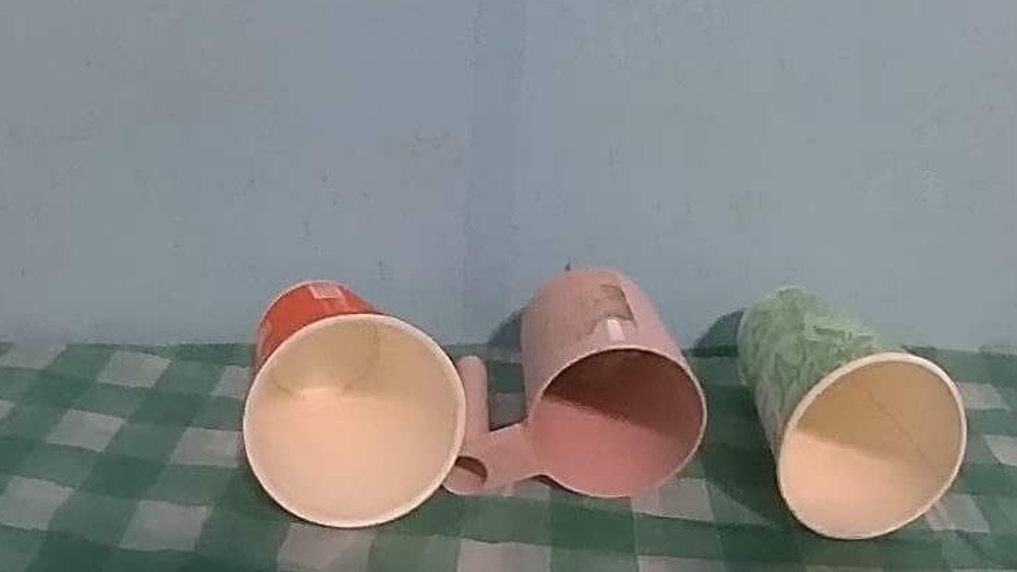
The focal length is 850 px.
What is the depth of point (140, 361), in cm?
42.0
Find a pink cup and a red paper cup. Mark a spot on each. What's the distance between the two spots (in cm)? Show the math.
Pink cup: at (616, 401), depth ≈ 39.1 cm
Red paper cup: at (350, 425), depth ≈ 35.9 cm
Offset in the image plane ≈ 11.8 cm
Depth offset = 39.1 - 35.9 = 3.2 cm
Total distance = √(offset in the image plane² + depth offset²) = √(11.8² + 3.2²) = 12.2 cm
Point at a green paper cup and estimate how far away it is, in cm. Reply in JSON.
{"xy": [861, 419], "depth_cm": 37.4}
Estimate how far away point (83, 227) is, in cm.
40.9
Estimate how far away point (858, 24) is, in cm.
40.5
